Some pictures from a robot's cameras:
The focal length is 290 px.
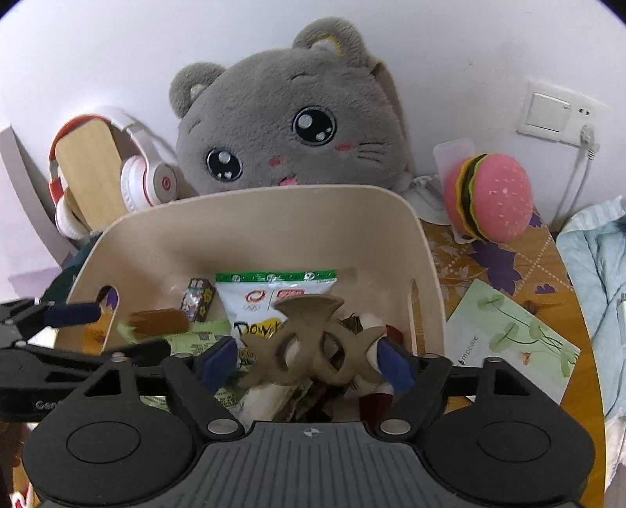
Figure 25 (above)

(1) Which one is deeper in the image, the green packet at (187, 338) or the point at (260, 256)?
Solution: point at (260, 256)
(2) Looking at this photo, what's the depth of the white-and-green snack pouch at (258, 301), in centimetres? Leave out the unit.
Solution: 23.0
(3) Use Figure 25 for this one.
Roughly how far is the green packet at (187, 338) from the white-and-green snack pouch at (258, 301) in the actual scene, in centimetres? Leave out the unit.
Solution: 6.6
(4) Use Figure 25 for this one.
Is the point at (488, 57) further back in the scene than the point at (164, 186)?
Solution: no
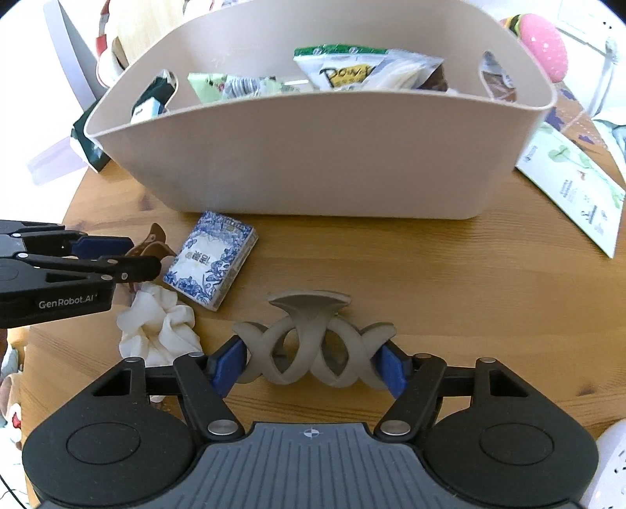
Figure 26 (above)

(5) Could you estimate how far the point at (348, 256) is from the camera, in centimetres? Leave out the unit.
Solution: 21.1
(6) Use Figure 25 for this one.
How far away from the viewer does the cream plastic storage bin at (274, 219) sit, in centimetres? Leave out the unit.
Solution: 24.3
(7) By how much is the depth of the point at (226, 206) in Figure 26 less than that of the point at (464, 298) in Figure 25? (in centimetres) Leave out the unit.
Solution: 5.7
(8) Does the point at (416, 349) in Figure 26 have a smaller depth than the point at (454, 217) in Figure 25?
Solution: yes
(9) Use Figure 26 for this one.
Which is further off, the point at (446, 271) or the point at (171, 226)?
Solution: point at (171, 226)
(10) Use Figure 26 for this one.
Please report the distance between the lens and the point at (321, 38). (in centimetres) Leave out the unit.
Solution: 22.2
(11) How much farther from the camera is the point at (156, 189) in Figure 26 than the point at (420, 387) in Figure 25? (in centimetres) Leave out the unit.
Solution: 12.2
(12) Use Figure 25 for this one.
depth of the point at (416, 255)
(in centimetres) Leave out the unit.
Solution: 19.5
